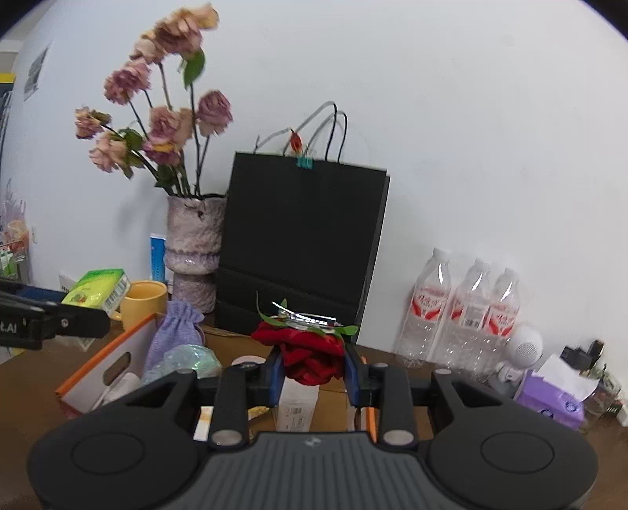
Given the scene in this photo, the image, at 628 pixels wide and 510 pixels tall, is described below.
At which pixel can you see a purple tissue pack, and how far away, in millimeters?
(549, 400), 323 millimeters

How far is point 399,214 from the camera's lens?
1.633 feet

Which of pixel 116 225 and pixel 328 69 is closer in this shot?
pixel 328 69

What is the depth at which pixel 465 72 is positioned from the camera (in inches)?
14.99

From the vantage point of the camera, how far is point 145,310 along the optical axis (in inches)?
17.30

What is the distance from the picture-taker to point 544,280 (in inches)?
17.19

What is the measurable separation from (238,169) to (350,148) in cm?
20.4

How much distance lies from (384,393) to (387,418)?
1.4cm

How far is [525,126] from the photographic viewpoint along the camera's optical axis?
374mm

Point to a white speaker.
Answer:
(524, 345)

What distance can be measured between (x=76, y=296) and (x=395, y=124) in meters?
0.52

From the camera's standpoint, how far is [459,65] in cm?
37.9

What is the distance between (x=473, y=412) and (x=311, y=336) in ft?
0.27

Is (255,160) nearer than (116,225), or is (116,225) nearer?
(255,160)

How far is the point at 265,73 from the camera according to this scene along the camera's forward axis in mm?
489

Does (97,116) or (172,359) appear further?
(97,116)

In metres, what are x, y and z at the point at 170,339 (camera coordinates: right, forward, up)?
(-0.199, 0.365, -0.078)

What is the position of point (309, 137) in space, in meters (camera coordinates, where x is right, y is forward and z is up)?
(-0.009, 0.501, 0.274)

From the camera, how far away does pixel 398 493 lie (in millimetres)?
39

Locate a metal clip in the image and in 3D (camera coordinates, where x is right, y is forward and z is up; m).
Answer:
(307, 320), at (-0.003, 0.146, -0.019)
